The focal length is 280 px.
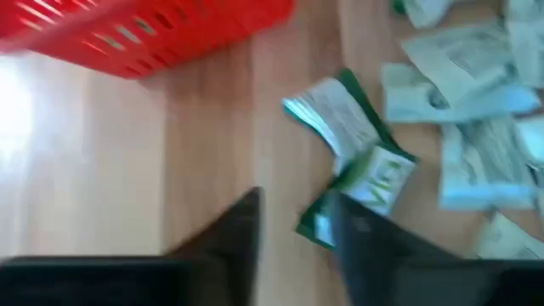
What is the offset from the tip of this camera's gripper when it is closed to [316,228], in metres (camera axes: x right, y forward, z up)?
(0.008, 0.007, -0.012)

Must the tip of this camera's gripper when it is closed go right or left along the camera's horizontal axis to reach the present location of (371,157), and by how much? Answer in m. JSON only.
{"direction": "right", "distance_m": 0.029}

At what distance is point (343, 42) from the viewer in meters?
0.13

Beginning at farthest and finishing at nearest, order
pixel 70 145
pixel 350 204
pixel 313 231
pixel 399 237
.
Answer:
pixel 70 145 → pixel 313 231 → pixel 350 204 → pixel 399 237

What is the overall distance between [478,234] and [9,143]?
227 millimetres

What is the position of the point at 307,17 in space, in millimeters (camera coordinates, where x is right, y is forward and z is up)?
(16, 136, 69)

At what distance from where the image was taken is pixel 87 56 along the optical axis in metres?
0.10

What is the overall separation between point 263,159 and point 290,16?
7.2 cm

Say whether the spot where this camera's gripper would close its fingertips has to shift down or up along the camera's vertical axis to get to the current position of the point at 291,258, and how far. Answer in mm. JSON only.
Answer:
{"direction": "down", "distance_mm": 25}

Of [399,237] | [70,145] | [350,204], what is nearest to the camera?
[399,237]

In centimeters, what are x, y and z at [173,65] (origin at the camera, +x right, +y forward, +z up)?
(-5.1, 13.9, 4.6)

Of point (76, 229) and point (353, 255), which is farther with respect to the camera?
point (76, 229)

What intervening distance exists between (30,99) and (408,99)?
7.40 inches

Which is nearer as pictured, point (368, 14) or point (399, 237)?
point (399, 237)

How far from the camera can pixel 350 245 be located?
0.08 m

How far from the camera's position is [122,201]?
0.13 metres

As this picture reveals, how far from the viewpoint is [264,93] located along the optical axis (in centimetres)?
13.2

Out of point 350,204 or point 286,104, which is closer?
point 350,204

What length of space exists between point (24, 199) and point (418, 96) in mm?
189

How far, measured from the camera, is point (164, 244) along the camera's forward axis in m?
0.12

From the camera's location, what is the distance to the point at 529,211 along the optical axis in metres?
0.11

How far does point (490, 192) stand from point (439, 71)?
0.05 metres

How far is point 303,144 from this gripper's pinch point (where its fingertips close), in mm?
29

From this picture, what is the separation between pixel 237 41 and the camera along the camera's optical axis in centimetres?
13.8

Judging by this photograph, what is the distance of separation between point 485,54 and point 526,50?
1.6cm

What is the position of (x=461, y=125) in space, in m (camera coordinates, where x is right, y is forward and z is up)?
(0.078, 0.113, 0.013)

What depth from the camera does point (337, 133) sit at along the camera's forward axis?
4.54 inches
